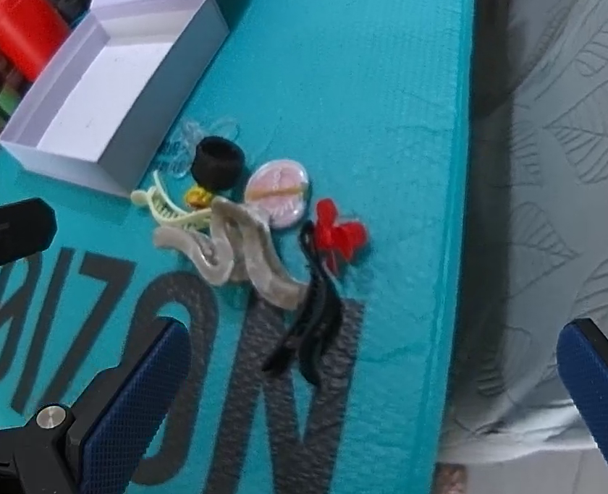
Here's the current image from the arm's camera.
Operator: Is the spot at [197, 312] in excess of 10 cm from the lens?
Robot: Yes
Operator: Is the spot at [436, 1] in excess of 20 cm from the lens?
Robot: Yes
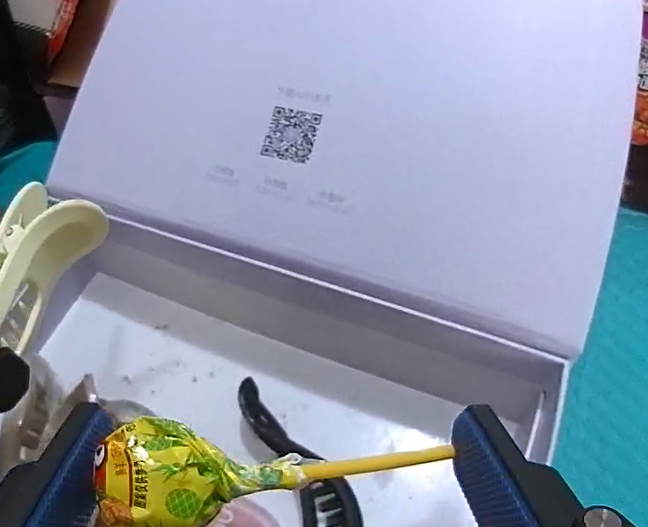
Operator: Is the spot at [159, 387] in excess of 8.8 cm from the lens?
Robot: Yes
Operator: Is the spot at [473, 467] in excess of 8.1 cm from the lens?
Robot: Yes
